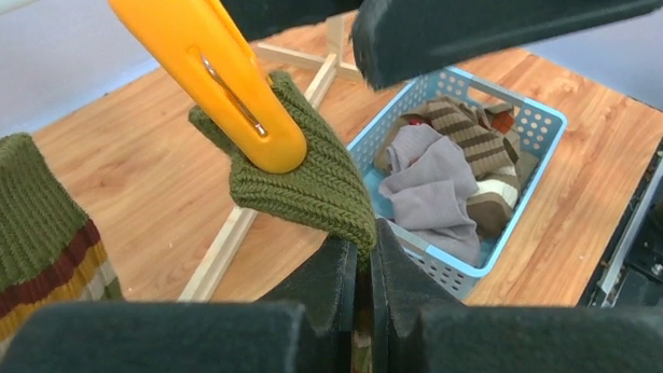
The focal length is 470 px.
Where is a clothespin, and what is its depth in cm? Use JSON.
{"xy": [165, 3], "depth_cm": 8.5}
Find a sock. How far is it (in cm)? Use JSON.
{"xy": [315, 196], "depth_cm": 11.4}
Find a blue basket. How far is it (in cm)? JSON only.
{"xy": [540, 121], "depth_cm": 62.9}
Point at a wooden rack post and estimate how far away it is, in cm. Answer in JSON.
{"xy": [331, 67], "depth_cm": 74.4}
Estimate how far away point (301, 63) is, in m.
0.777
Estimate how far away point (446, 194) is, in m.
0.534
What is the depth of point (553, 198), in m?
0.636
